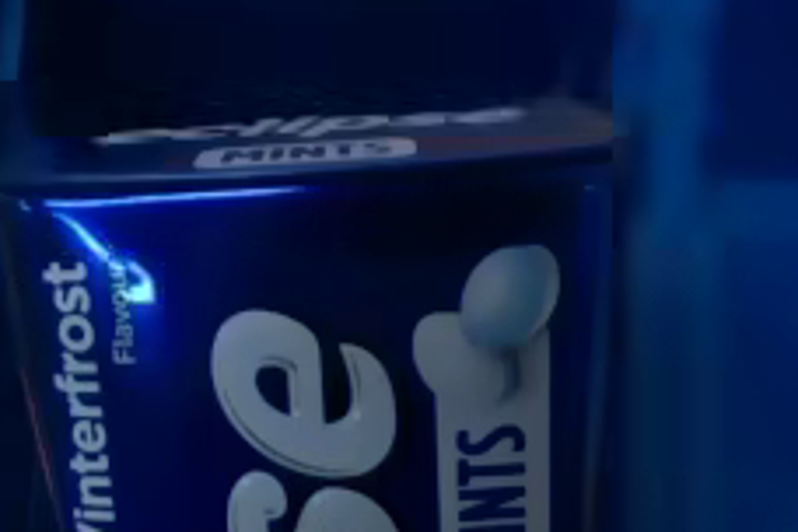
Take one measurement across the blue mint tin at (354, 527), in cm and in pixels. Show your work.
Physical span ≈ 3.2 cm
Endpoints: (65, 531), (590, 524)
Apparent span = √((590 - 65)² + (531 - 524)²) = 525 px
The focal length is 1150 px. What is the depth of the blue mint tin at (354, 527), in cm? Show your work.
Distance from the camera = focal length × physical span / apparent span = 1150 × 3.2 / 525 = 7.0 cm
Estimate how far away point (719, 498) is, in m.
0.23
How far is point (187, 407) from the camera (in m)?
0.07
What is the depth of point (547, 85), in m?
0.19
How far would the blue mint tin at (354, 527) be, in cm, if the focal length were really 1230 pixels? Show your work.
Distance from the camera = focal length × physical span / apparent span = 1230 × 3.2 / 525 = 7.5 cm
